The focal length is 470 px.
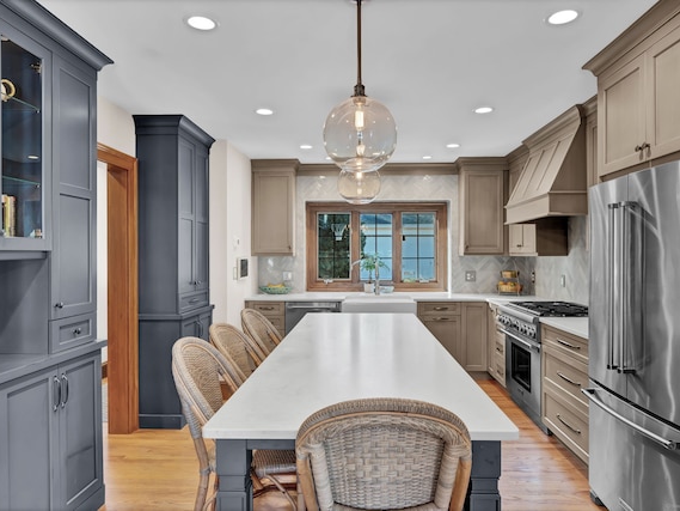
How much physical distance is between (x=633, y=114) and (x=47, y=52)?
2829mm

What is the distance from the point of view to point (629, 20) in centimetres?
216

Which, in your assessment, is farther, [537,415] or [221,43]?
[537,415]

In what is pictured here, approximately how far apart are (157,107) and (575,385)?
348 centimetres

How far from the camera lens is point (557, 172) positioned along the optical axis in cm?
360

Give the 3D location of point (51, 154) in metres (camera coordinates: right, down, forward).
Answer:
(-1.34, -0.47, 2.20)

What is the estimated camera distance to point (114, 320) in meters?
3.68

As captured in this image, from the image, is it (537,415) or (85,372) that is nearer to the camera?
(85,372)

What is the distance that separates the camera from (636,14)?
6.93 ft

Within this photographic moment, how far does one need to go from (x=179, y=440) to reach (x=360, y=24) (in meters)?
3.08

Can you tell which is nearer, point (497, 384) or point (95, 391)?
point (95, 391)

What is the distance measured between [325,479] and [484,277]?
482cm

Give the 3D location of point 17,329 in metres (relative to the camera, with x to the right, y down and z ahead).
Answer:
(-1.50, 0.34, 2.19)

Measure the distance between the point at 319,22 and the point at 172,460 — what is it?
283cm

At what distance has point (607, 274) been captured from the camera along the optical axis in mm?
2276

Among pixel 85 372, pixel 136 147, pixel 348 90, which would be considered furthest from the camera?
pixel 136 147

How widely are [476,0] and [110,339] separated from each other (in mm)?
3427

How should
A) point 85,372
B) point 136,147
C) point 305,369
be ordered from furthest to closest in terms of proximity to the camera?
point 136,147, point 85,372, point 305,369

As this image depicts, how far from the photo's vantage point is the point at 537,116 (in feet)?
12.1

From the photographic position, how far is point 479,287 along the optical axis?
5648 millimetres

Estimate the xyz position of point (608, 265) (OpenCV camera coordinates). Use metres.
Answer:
(1.31, 0.05, 2.25)

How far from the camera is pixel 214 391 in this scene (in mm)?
2020

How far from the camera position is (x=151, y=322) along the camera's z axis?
3.78 metres
